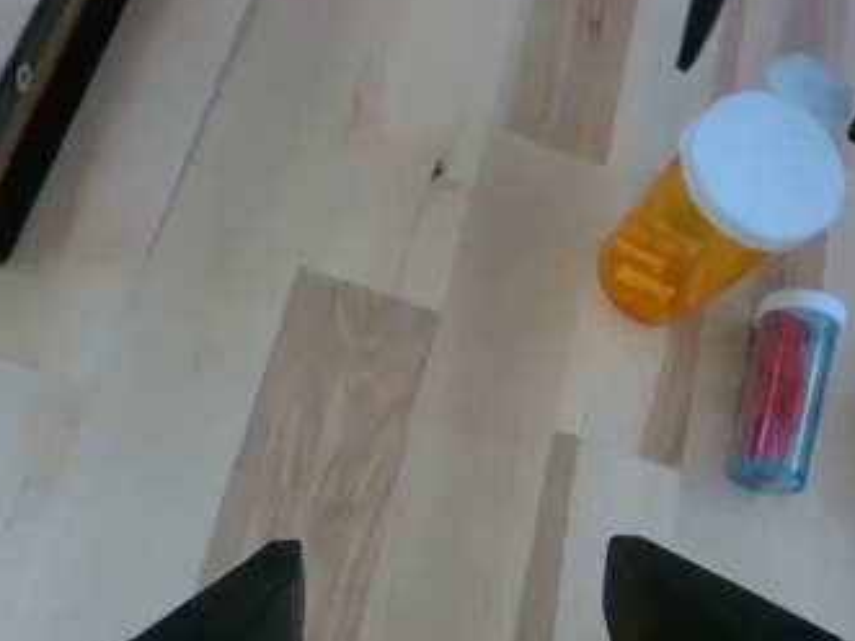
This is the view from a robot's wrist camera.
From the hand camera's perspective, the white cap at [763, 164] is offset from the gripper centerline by 47 millimetres up.
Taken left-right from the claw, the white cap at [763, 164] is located 92 millimetres to the right.
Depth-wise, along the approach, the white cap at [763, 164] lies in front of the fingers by 137 millimetres.
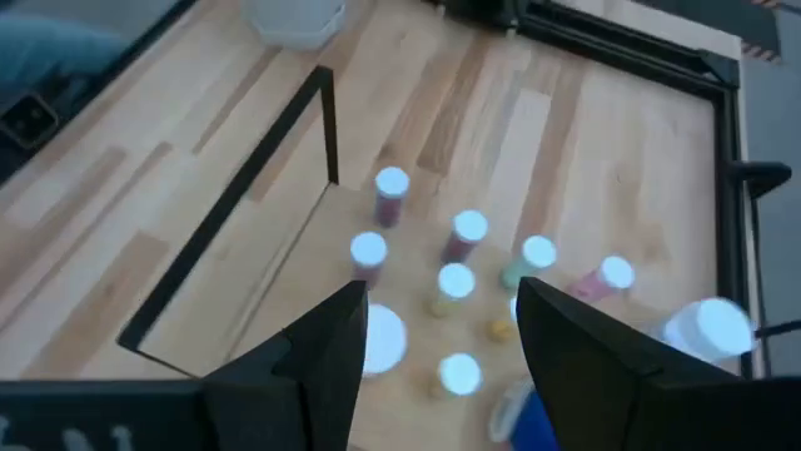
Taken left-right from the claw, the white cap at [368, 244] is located 38 millimetres to the left.
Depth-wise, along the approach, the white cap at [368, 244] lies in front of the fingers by 181 millimetres.
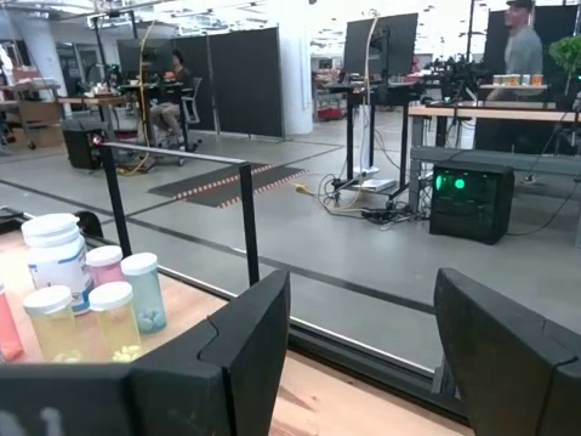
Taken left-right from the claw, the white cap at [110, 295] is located 156 millimetres to the left.
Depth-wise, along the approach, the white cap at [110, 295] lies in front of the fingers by 134 millimetres.
